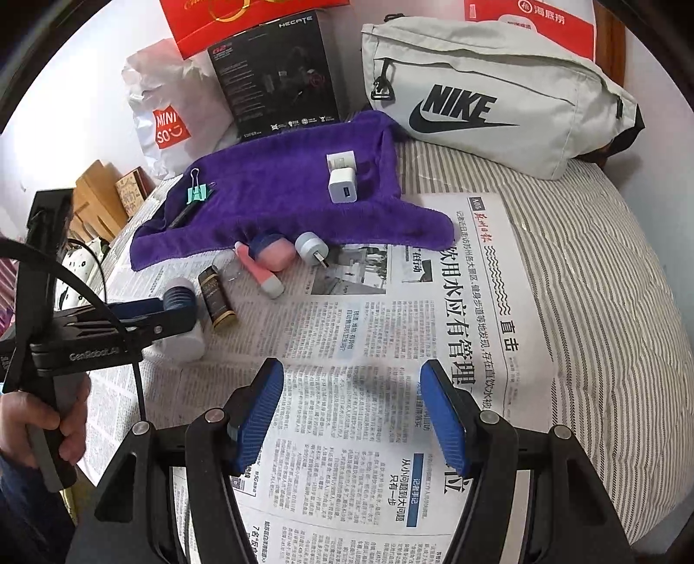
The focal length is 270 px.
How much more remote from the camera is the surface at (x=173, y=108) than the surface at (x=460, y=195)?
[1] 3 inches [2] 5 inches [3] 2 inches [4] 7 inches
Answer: 3
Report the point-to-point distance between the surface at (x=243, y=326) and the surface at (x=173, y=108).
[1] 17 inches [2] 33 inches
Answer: 1
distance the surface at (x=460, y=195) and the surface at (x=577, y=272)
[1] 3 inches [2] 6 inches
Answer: 2
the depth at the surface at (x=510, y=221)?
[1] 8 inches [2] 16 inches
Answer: 1
